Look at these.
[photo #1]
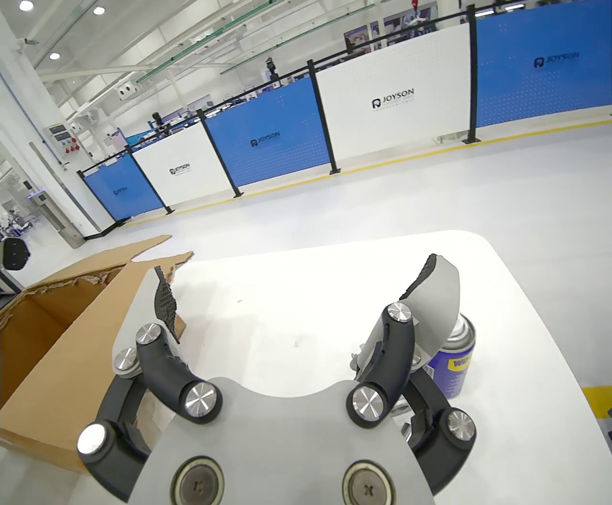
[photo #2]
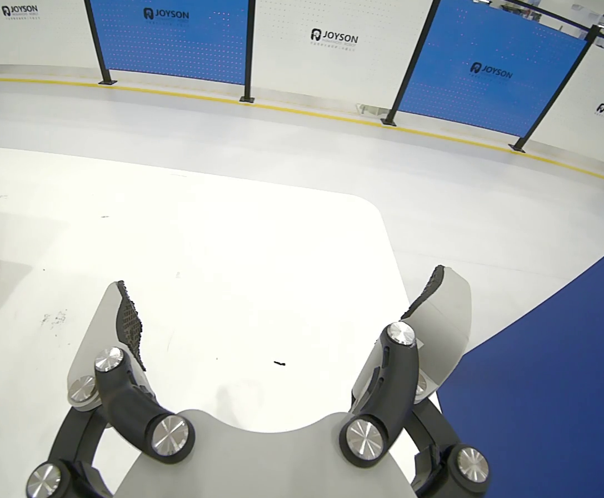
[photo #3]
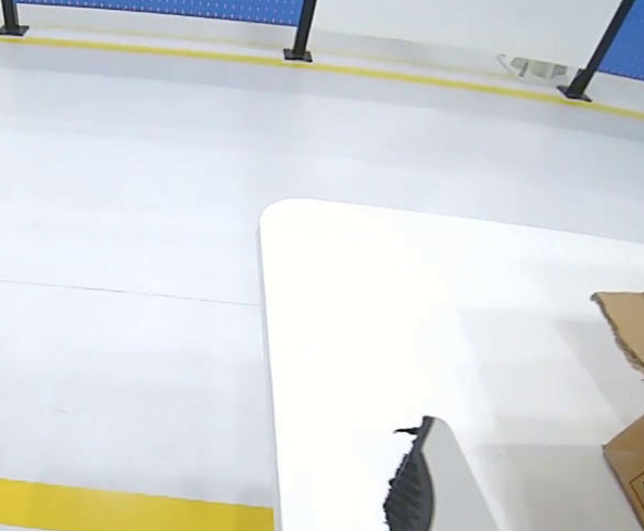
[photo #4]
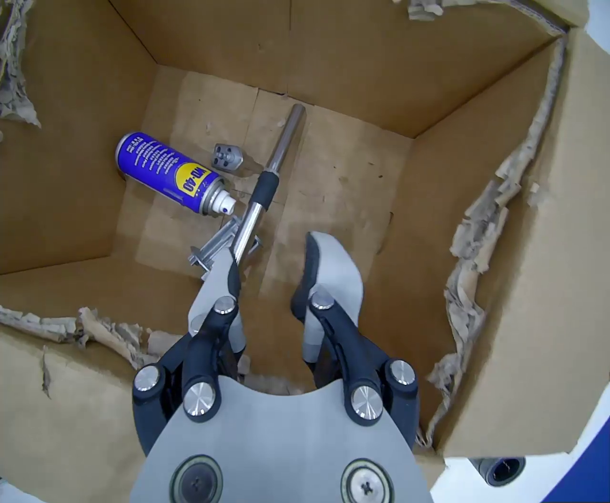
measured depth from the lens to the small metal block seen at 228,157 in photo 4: 45 cm
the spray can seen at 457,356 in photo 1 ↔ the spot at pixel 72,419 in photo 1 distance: 30 cm
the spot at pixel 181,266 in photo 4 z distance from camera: 52 cm
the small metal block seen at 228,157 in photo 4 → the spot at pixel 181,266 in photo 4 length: 26 cm
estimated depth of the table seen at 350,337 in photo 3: 40 cm
